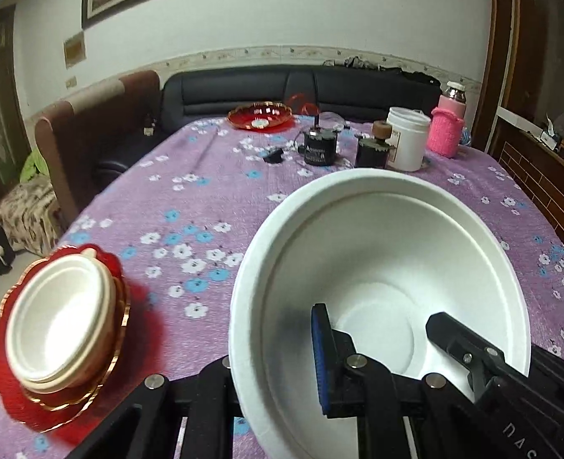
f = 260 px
The distance between the camera and the spot at (450, 70) comes out to 1.24 m.
Between the spot at (99, 140) and the spot at (174, 56), the distance is 0.83 m.
How much farther the spot at (427, 99) is than the spot at (259, 290) from the camera: 1.14 m.
Comparing the spot at (174, 56) with the spot at (99, 140), the object at greater depth is the spot at (174, 56).
Weighing the spot at (204, 62) against the spot at (124, 206) for camera distance, the nearer is the spot at (124, 206).
A straight line from the spot at (450, 70) to the spot at (259, 290) would be 1.99 m long.
The estimated distance from the spot at (124, 206) to the spot at (427, 99) is 1.60 m.
